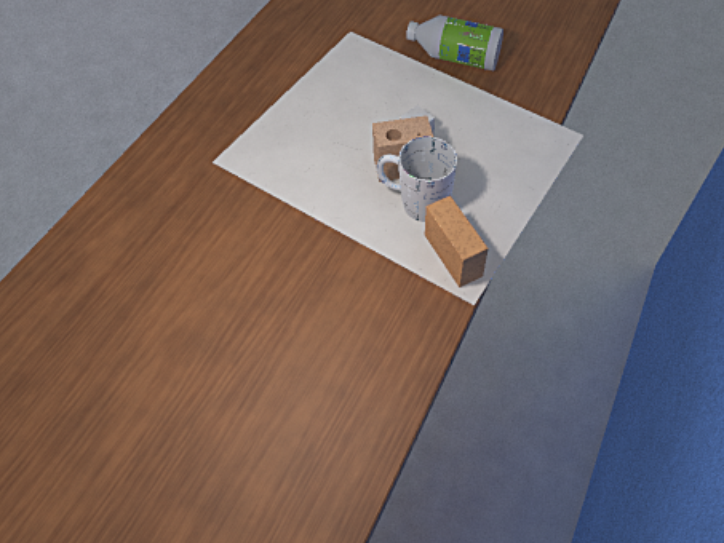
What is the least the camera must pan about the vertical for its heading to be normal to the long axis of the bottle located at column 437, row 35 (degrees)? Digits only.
19
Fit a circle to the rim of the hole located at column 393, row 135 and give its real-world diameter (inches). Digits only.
0.9
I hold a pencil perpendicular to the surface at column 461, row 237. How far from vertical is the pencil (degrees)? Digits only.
1
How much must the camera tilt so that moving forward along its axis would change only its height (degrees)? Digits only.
31
